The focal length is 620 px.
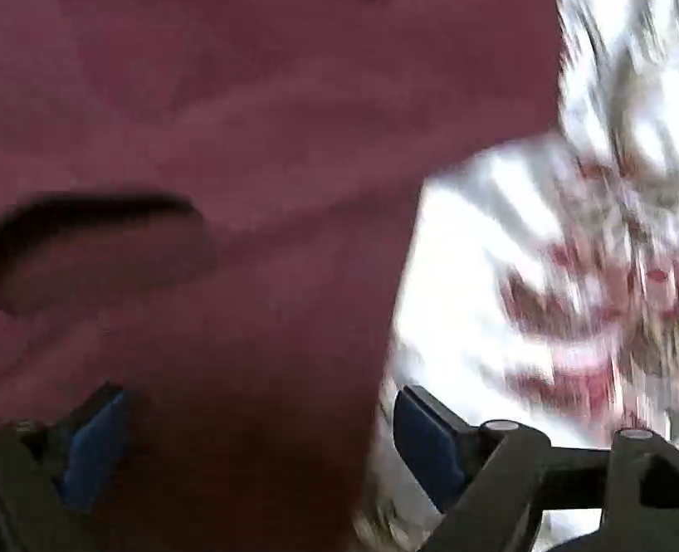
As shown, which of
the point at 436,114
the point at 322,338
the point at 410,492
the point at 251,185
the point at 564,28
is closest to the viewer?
the point at 410,492

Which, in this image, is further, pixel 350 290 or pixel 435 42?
pixel 435 42

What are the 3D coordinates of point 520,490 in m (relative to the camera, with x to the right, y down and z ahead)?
(0.024, 0.028, 0.076)

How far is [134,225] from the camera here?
0.762ft

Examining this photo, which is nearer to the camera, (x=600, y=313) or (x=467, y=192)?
(x=600, y=313)

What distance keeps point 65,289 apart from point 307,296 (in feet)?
0.293

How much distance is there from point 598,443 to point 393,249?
105mm

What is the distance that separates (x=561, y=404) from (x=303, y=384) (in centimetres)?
9.0

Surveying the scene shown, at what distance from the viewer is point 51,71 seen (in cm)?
29.2

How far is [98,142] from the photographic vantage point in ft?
0.852

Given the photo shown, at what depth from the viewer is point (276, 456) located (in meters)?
0.182

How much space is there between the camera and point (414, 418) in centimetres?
12.7

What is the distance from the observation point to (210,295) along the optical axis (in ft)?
0.705

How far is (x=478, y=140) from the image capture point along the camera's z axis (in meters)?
0.274

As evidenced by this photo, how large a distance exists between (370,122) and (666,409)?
0.581ft

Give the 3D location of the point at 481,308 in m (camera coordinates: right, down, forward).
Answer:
(0.053, 0.012, 0.225)

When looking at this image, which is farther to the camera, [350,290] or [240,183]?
[240,183]

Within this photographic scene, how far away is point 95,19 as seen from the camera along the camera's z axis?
31.7 centimetres

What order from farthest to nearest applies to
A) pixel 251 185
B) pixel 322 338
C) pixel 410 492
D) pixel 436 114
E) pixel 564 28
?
1. pixel 564 28
2. pixel 436 114
3. pixel 251 185
4. pixel 322 338
5. pixel 410 492

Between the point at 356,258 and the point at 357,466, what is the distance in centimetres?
8.1

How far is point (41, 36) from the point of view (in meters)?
0.308

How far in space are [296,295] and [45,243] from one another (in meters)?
0.102

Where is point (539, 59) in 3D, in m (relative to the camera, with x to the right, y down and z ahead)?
(0.105, -0.109, 0.293)
